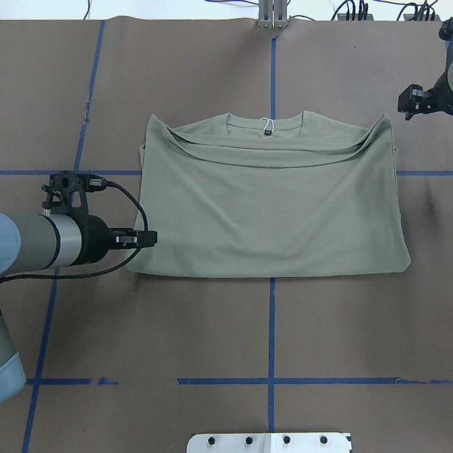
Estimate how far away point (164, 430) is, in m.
0.729
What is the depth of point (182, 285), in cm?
81.6
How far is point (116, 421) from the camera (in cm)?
73.1
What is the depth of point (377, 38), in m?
1.027
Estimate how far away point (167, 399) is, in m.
0.742
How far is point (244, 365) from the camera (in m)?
0.765
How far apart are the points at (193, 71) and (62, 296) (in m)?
0.547
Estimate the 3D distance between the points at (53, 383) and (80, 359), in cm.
5.6
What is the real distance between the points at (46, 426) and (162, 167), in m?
0.498
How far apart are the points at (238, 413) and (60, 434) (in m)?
0.293
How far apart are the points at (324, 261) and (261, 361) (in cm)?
21.1
